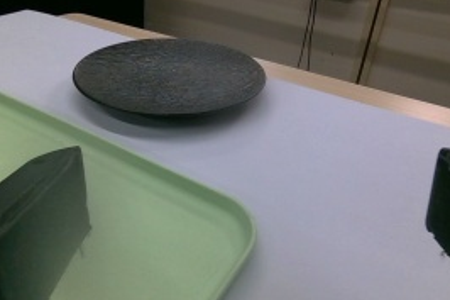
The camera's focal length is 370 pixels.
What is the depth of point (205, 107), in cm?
35.7
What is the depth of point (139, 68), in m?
0.44
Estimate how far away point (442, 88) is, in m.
1.39
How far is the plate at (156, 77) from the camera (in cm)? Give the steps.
True size: about 20.2 cm
Edge pixels: (73, 77), (264, 77)
Size in pixels = 264 - 73 = 191 px
Depth = focal length * true size / size in pixels = 370 * 20.2 / 191 = 39.1 cm
